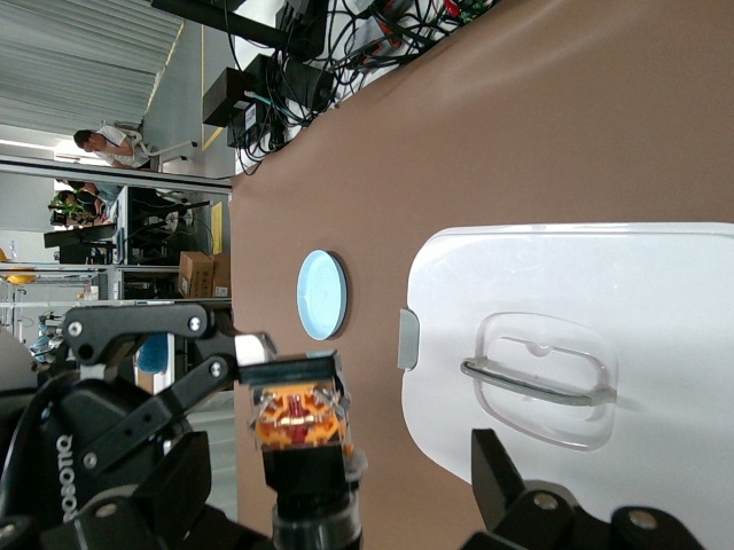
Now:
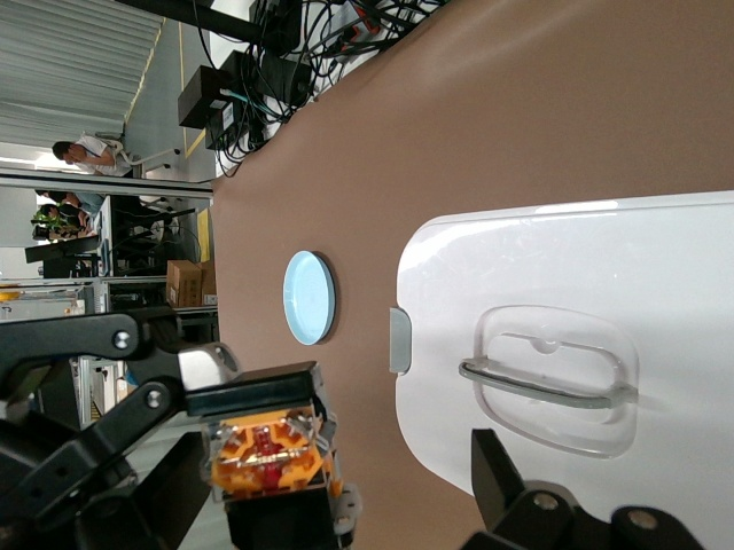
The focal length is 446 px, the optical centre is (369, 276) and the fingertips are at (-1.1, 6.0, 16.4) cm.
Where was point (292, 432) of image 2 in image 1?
[317, 401]
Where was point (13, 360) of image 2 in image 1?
[115, 334]
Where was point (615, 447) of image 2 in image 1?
[594, 441]
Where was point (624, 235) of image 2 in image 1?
[613, 255]
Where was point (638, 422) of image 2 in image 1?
[615, 419]
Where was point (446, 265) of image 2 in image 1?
[454, 272]
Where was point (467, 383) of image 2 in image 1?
[467, 380]
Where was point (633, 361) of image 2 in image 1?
[614, 366]
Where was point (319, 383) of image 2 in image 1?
[339, 367]
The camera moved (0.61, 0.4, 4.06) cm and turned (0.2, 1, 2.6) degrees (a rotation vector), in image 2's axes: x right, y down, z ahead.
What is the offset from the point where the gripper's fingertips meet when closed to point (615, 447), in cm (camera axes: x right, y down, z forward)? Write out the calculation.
In image 1: (594, 441)
Lens distortion: small
With the camera's turn undone = (594, 441) rotated by (-0.2, -1, -2.6) degrees = (592, 431)
Parallax in x = 592 - 615 = -23 px
Pixels from centre = 592 - 369 = 223 px
Depth = (focal length * move right - pixels from centre * move ahead) / parallax = (446 * 0.61 - 223 * 4.06) / (-23) = (272.06 - 905.38) / (-23) = -633.32 / (-23) = 27.5 cm
Right of the camera ~ 15.3 cm
Down from the camera ~ 10.7 cm
From the fingertips = (right, down, depth) - fingertips = (15.3, 10.7, 27.5) - (-1.1, 6.0, 16.4) = (16.4, 4.7, 11.1) cm
Between the fingers? no
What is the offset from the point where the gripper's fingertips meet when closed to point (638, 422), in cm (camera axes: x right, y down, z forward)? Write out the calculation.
In image 1: (615, 419)
Lens distortion: small
With the camera's turn undone = (615, 419) rotated by (-0.2, -1, -2.6) degrees = (611, 408)
Parallax in x = 611 - 638 = -27 px
Pixels from centre = 611 - 369 = 242 px
Depth = (focal length * move right - pixels from centre * move ahead) / parallax = (446 * 0.61 - 242 * 4.06) / (-27) = (272.06 - 982.52) / (-27) = -710.46 / (-27) = 26.3 cm
Right of the camera ~ 16.1 cm
Down from the camera ~ 8.7 cm
From the fingertips = (right, down, depth) - fingertips = (16.1, 8.7, 26.3) - (-1.1, 6.0, 16.4) = (17.2, 2.7, 9.9) cm
Between the fingers? no
